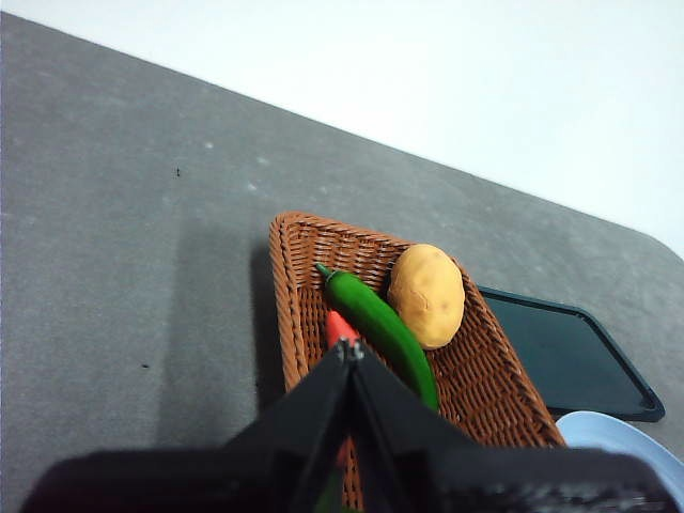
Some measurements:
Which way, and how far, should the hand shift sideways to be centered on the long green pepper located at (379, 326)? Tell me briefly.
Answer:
Roughly 23 millimetres right.
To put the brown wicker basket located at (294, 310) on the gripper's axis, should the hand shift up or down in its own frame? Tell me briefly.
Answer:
You'd move down.
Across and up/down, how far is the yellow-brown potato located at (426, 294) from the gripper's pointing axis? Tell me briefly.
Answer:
Shift 61 millimetres right and 92 millimetres down.
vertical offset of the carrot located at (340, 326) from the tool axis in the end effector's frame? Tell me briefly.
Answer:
Shift 103 millimetres down.
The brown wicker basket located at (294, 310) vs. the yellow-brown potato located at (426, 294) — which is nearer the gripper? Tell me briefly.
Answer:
The brown wicker basket is the closer one.
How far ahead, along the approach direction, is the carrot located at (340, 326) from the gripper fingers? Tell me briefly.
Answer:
204 millimetres or so.
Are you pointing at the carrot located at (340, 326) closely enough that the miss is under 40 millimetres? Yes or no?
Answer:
No
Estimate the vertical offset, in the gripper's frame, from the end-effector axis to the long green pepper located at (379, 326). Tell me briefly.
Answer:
It's 113 millimetres down.
